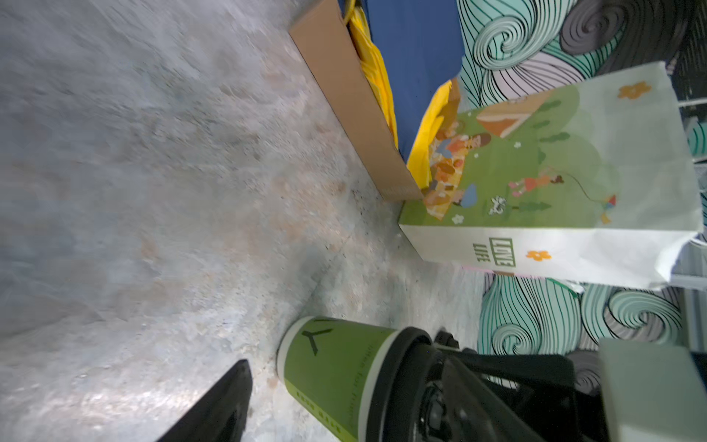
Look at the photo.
The surface at 218,17 appears at a camera distance of 17 centimetres.
distance from the surface at 381,188 to the coffee cup at 329,378 is roughly 21 centimetres
The depth of the surface at 377,132 minus the depth of the surface at 127,20 comes out to 11 centimetres.
In this image, the depth of the coffee cup at 329,378 is roughly 17 centimetres.
The photo places the surface at 381,188 at a depth of 32 centimetres.
The surface at 585,238 and the surface at 224,184 differ in depth, and the closer of them is the surface at 224,184.
The segment joining the surface at 585,238 and the surface at 377,132 has a length of 23 centimetres.
The depth of the surface at 542,18 is 48 centimetres.
